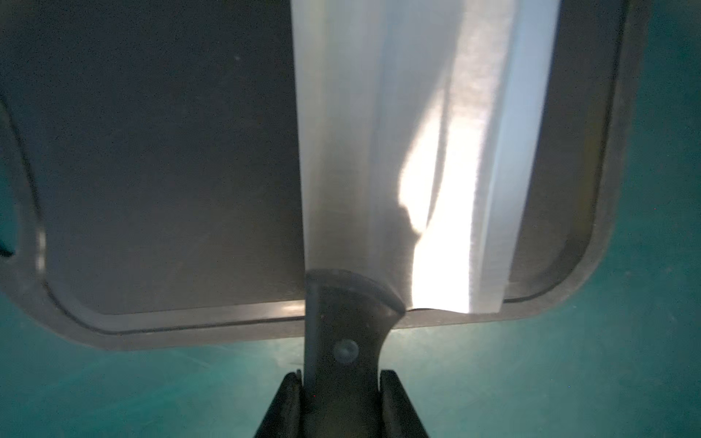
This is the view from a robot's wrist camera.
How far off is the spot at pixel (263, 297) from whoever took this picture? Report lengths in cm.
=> Roughly 13.0 cm.
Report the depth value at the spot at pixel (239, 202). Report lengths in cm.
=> About 11.9 cm from the camera.
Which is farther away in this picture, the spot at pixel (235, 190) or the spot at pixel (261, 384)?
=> The spot at pixel (261, 384) is the more distant one.
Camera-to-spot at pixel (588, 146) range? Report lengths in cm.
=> Its depth is about 11.1 cm.
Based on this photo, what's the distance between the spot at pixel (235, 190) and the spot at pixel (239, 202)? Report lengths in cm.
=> Close to 0.5 cm.
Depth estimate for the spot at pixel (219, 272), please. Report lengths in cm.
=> 12.7 cm, roughly.
